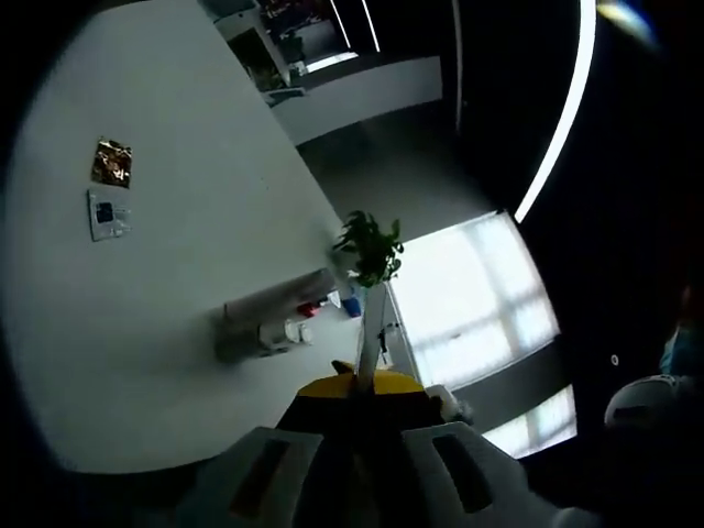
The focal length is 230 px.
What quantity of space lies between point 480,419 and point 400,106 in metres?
3.996

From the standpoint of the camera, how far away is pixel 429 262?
8.608 ft

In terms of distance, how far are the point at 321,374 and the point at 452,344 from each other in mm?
2125

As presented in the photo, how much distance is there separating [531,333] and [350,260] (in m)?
2.348

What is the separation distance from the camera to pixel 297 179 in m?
0.976

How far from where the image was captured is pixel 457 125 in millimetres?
2750

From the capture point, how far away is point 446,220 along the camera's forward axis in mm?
2697

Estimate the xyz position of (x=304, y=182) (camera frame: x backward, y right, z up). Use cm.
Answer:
(-107.3, -25.6, 40.2)

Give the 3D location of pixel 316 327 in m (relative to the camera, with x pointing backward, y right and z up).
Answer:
(-0.627, -0.112, -0.176)

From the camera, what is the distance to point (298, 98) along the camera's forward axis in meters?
2.222

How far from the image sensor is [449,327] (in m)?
2.322

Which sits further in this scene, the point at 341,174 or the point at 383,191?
the point at 341,174

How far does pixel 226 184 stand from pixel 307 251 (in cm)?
41.4

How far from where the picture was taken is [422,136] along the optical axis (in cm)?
320.2

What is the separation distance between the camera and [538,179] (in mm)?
1553

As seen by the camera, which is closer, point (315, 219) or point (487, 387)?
point (315, 219)

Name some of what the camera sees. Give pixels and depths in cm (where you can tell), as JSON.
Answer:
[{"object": "gold packet", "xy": [111, 163]}, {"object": "small card", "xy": [108, 213]}, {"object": "tube", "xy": [279, 298], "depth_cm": 25.4}, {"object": "white table", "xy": [166, 362]}, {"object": "potted plant", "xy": [371, 246], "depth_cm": 109.9}]

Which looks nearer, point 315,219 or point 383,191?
point 315,219
